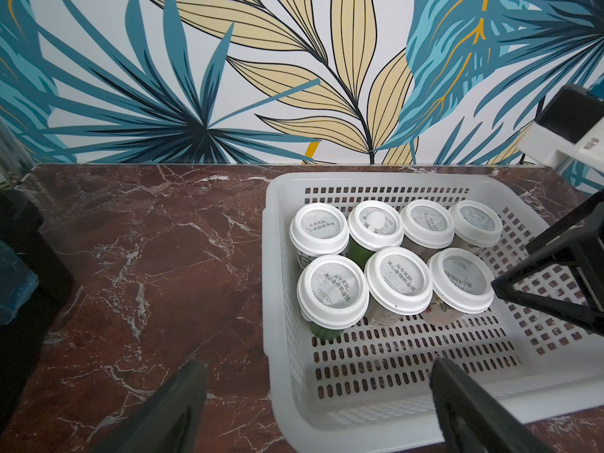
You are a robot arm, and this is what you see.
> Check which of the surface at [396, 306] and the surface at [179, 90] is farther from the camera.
The surface at [179, 90] is deeper.
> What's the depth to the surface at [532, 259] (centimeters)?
Roughly 17.7 cm from the viewpoint.
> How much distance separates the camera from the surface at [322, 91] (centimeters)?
46.4 cm, roughly.
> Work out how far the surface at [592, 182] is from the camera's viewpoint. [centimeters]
The surface at [592, 182] sits about 59.2 cm away.
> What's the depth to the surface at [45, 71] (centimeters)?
The camera is 39.7 cm from the surface at [45, 71].
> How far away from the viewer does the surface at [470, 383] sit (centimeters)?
It's roughly 7.5 cm from the lens.
